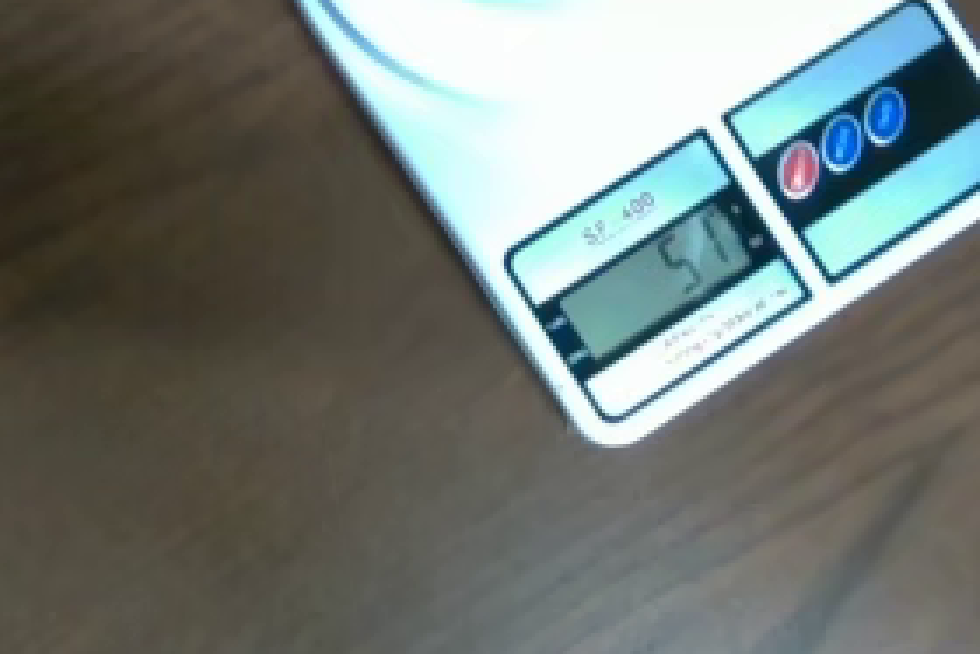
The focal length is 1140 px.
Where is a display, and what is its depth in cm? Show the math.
Location: (677, 271)
Edge pixels: (578, 330), (741, 228)
Span in the image = √((741 - 578)² + (330 - 228)²) = 192 px
Physical span ≈ 5.4 cm
Depth = focal length × physical span / span in the image = 1140 × 5.4 / 192 = 32.1 cm
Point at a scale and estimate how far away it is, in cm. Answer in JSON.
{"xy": [691, 159], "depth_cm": 31.2}
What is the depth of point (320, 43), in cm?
34.5
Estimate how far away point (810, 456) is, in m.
0.318
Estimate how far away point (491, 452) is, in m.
0.322
